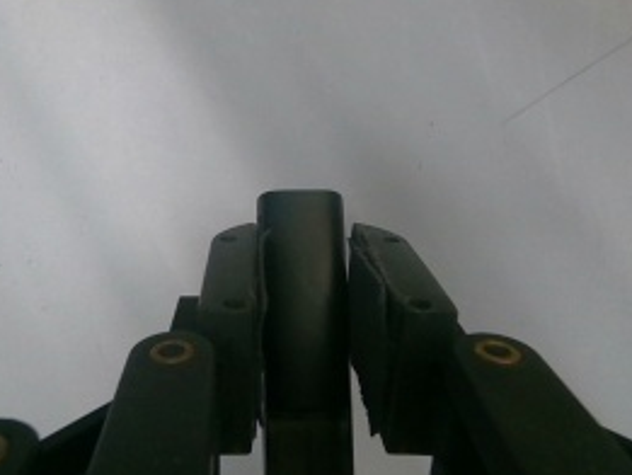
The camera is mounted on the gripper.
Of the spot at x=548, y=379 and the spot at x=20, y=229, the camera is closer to the spot at x=548, y=379.
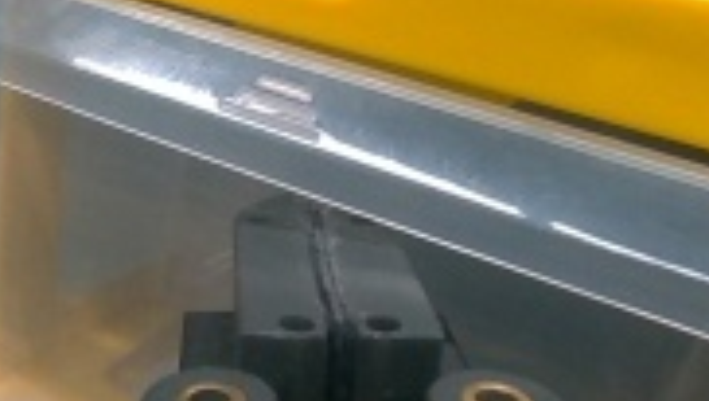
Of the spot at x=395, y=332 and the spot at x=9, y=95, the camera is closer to the spot at x=395, y=332.
